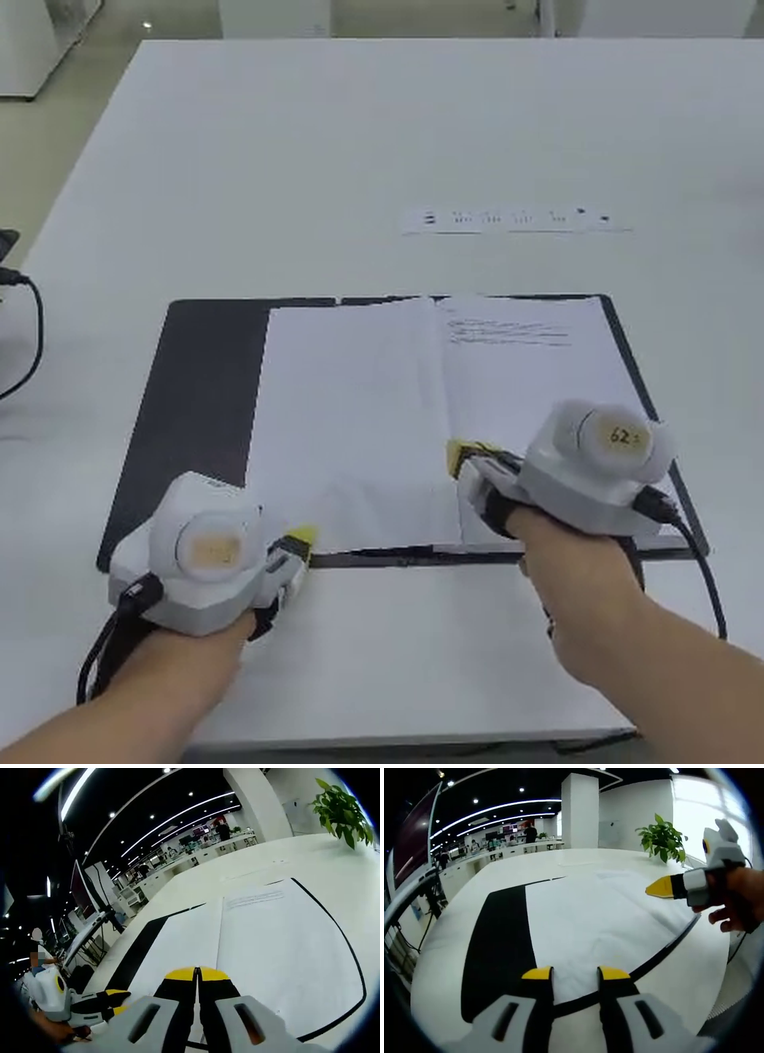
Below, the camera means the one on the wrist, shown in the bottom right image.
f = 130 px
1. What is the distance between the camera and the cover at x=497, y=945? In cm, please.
About 14.5 cm from the camera.
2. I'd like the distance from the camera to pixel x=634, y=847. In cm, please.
I'd estimate 239.0 cm.
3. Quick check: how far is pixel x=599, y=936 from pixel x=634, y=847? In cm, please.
About 298.5 cm, straight-line.
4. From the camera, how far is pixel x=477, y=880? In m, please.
About 0.410 m from the camera.
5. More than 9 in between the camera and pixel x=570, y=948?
no
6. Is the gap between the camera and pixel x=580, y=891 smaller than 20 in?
yes
